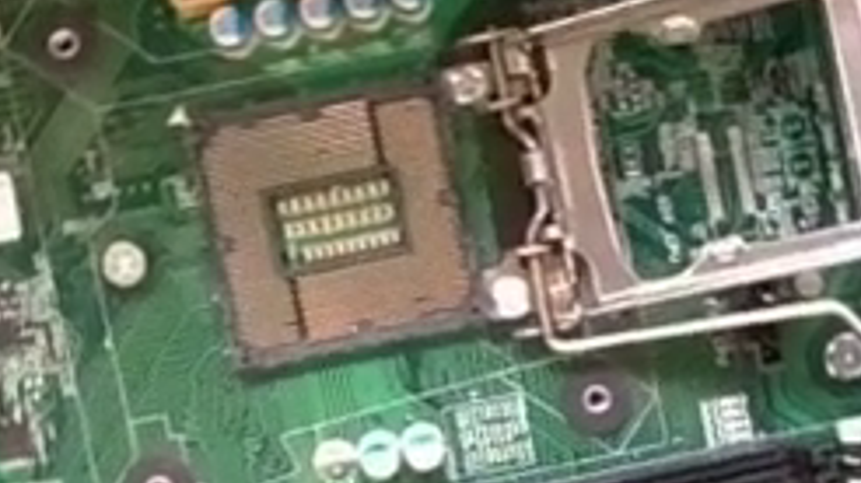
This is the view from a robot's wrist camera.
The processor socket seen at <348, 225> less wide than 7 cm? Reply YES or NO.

YES.

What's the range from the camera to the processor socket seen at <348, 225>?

Around 22.9 cm.

